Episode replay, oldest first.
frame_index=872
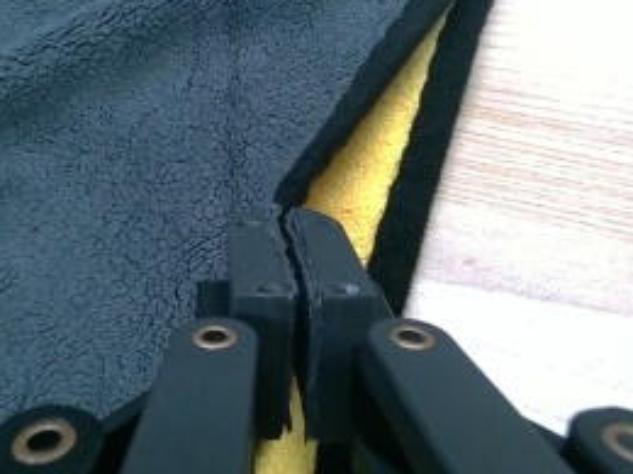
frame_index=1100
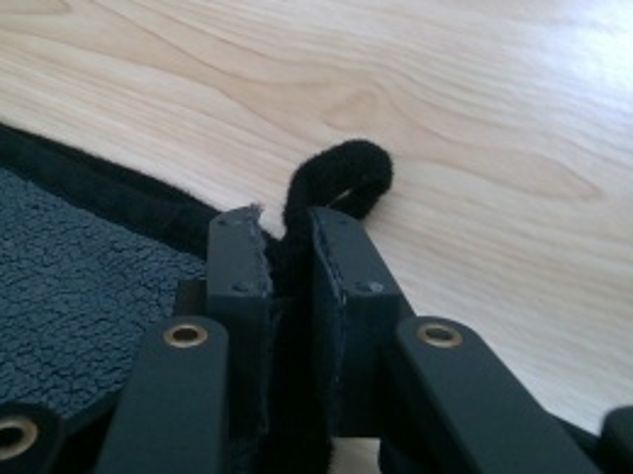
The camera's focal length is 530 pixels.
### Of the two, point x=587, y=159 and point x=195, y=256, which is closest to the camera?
point x=195, y=256

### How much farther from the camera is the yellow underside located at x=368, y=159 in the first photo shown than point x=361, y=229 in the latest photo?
0.031 m

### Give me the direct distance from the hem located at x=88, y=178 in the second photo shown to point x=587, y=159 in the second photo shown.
0.116 m

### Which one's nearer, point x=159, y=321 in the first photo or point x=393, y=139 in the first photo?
point x=159, y=321 in the first photo

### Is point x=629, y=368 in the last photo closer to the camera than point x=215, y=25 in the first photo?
yes

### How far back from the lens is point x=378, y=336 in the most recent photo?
0.075 m

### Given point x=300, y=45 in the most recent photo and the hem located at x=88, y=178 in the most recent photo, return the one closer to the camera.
the hem located at x=88, y=178 in the most recent photo

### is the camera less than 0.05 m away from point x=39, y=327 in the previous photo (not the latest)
no

